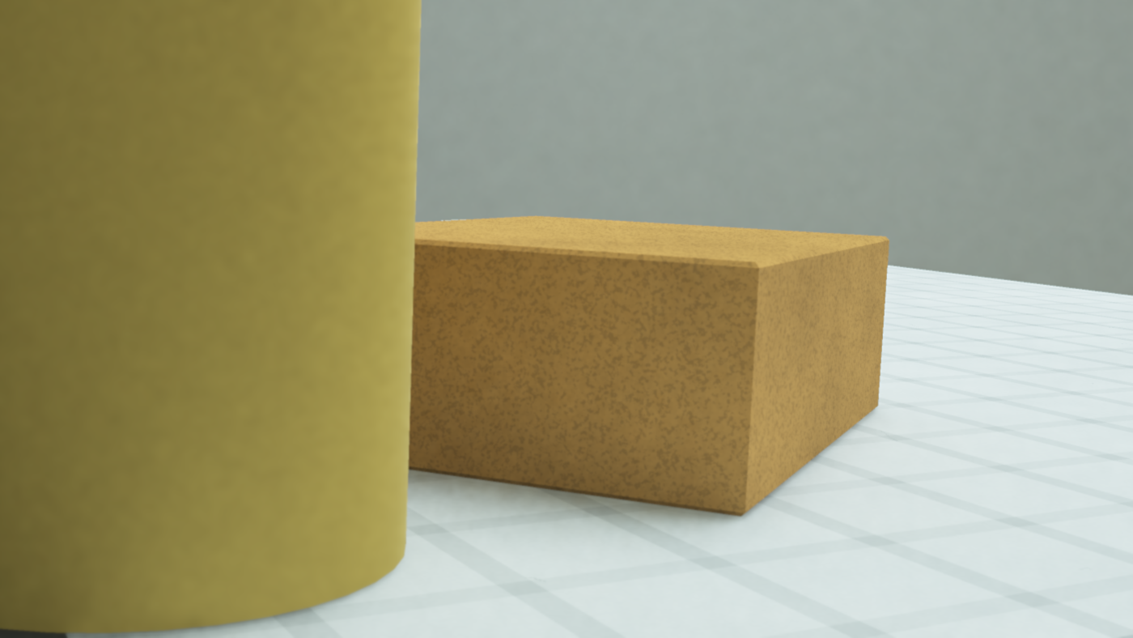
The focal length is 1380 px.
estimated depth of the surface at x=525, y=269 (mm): 218
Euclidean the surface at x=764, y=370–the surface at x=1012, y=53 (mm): 3405
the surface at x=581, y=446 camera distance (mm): 217
